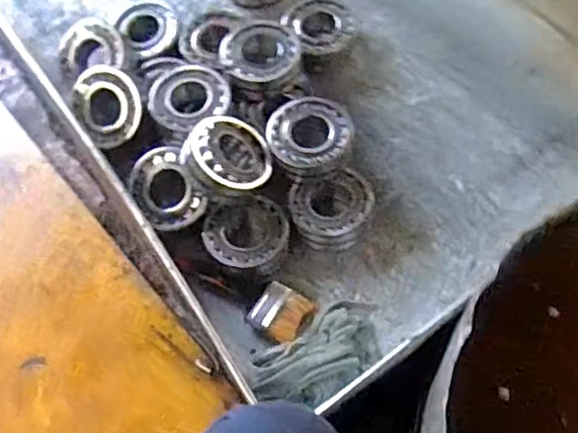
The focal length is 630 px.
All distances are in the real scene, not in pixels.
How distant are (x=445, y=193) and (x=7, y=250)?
69.0 centimetres

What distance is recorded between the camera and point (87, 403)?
880 millimetres

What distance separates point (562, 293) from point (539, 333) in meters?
0.046

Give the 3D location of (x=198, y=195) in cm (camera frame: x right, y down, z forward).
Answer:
(-12.1, -2.6, 84.6)

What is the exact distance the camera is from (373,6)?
1075 mm

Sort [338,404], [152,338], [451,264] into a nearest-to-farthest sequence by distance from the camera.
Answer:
1. [338,404]
2. [451,264]
3. [152,338]

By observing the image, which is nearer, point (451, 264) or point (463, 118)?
point (451, 264)

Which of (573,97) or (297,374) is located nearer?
(297,374)

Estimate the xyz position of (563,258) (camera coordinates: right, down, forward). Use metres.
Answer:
(0.266, 0.042, 0.618)

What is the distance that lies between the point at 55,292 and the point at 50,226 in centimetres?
12.0

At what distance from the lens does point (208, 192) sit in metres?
0.846

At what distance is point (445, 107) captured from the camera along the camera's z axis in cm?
95.5

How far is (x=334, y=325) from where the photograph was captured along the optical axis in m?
0.797

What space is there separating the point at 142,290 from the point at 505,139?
582mm

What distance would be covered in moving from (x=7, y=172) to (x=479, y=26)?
0.814 metres

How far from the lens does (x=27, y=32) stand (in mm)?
1058

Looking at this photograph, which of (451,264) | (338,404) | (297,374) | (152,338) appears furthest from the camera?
(152,338)

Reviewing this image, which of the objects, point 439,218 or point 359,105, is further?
point 359,105

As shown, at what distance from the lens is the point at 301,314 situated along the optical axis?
0.805 m

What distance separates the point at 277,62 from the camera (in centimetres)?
93.0

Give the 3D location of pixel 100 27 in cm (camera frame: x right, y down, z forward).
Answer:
(-28.1, -27.8, 95.7)

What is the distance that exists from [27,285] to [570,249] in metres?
0.778

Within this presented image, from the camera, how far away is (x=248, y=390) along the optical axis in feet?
2.280
